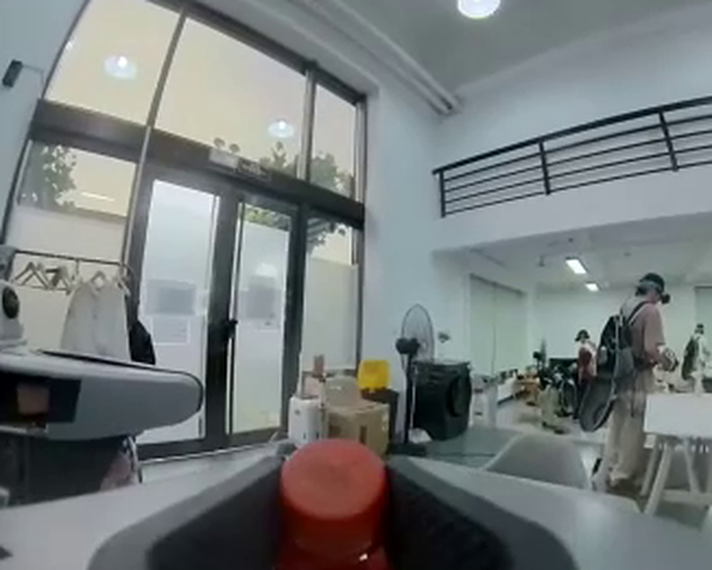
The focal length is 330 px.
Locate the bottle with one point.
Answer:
(335, 555)

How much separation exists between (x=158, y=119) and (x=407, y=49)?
3869 millimetres

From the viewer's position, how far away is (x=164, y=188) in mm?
2459

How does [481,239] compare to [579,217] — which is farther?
[481,239]

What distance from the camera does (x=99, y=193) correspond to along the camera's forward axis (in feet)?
6.87

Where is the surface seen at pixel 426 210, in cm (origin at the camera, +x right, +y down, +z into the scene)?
(103.3, -107.5, 470.1)

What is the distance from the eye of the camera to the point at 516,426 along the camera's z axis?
448.2 cm

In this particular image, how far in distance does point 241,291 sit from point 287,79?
258.6cm

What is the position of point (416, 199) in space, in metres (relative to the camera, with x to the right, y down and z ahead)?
(0.844, -1.189, 4.527)

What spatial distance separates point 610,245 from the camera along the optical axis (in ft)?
13.38

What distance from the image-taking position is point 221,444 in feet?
8.71

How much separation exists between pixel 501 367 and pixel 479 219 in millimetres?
3910

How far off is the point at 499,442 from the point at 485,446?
28.7 centimetres

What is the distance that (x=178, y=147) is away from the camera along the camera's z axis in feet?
8.17

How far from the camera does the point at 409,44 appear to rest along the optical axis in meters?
4.48

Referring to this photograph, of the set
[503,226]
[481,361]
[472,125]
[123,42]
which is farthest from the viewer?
[481,361]

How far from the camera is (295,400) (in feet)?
9.04
